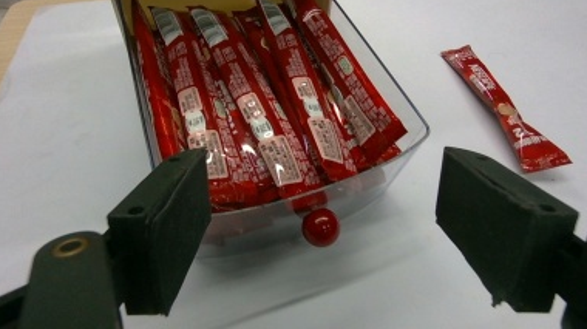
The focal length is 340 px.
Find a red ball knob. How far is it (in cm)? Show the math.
Location: (318, 221)
Edge pixels: (301, 227), (339, 227)
Apparent size = 339 - 301 = 38 px
Physical size: about 1.7 cm
Depth = focal length * physical size / apparent size = 340 * 1.7 / 38 = 15.2 cm
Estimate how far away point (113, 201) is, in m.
0.194
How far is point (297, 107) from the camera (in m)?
0.172
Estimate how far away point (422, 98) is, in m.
0.271
